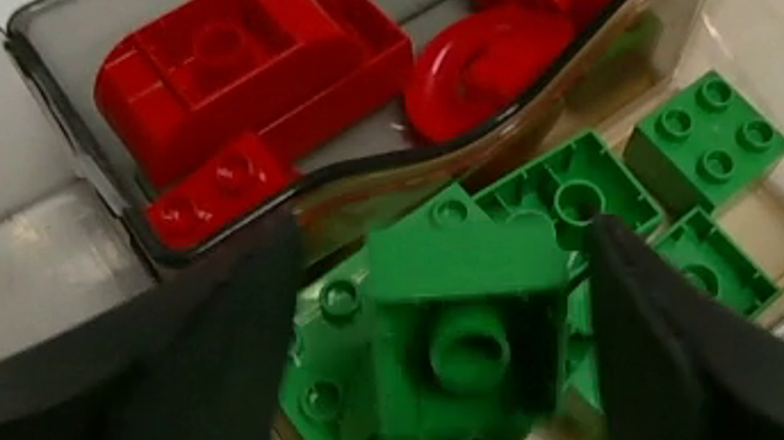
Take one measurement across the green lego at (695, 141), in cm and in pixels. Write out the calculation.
Physical size ≈ 3.1 cm
Opposite edges: (661, 108), (742, 188)
Size in the image = √((742 - 661)² + (188 - 108)²) = 114 px
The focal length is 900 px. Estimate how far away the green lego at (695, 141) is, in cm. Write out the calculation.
Distance = focal length · physical size / size in the image = 900 · 3.1 / 114 = 24.5 cm
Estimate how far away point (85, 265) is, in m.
0.237
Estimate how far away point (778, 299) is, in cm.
24.2
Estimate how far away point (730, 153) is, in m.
0.240
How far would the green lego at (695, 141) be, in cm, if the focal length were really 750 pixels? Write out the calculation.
Distance = focal length · physical size / size in the image = 750 · 3.1 / 114 = 20.4 cm
